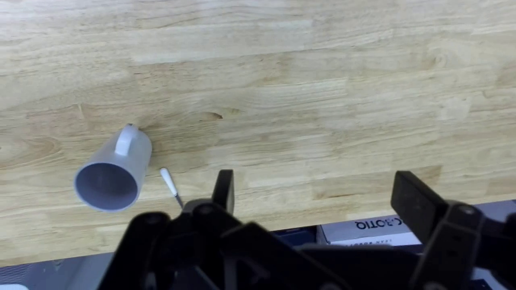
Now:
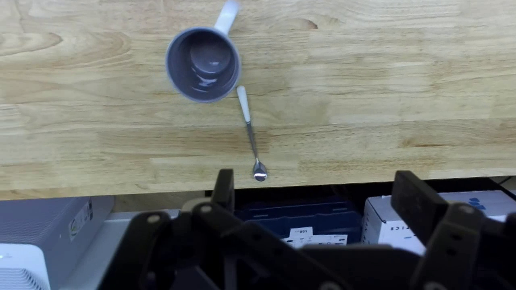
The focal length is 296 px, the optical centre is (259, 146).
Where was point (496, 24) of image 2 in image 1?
[381, 99]
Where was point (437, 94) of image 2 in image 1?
[340, 157]
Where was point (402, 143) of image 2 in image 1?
[317, 196]
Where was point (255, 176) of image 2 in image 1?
hidden
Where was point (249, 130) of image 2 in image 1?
[178, 199]
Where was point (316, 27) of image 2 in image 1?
[221, 117]
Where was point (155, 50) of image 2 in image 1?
[82, 148]
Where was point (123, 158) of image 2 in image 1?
[72, 230]
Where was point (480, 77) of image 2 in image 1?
[375, 140]
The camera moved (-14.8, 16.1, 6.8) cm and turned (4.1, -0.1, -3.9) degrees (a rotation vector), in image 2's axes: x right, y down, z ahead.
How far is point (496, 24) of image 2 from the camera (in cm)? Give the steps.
Same point in image 1: (381, 99)
Lens distortion: small
Without the rotation = (381, 99) rotated by (-4.1, 0.1, 3.9) degrees = (383, 129)
Shift in x = 383 - 496 = -113 px
Pixels from centre = 383 - 259 = 124 px
Depth = (focal length × move right - pixels from centre × move ahead) / shift = (296 × (-14.8) - 124 × 6.8) / (-113) = (-4380.8 - 843.2) / (-113) = -5224 / (-113) = 46.2 cm
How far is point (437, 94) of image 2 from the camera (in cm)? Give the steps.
Same point in image 1: (340, 157)
Lens distortion: small
Without the rotation = (340, 157) rotated by (-4.1, 0.1, 3.9) degrees = (339, 184)
Shift in x = 339 - 437 = -98 px
Pixels from centre = 339 - 259 = 80 px
Depth = (focal length × move right - pixels from centre × move ahead) / shift = (296 × (-14.8) - 80 × 6.8) / (-98) = (-4380.8 - 544) / (-98) = -4924.8 / (-98) = 50.3 cm
